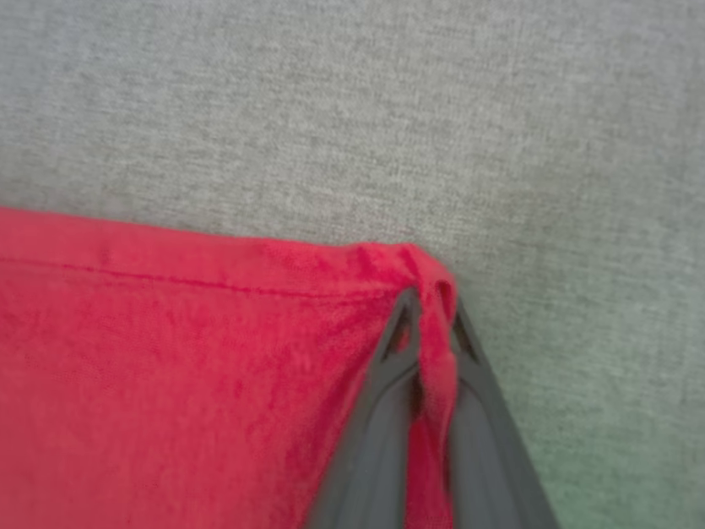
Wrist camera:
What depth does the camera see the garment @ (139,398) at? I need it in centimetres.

10.0

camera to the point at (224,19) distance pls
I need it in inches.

4.6

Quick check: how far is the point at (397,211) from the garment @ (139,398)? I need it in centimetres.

7.2

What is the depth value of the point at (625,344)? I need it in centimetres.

8.7

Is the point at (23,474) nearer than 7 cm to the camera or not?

no

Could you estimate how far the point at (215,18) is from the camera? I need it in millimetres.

116

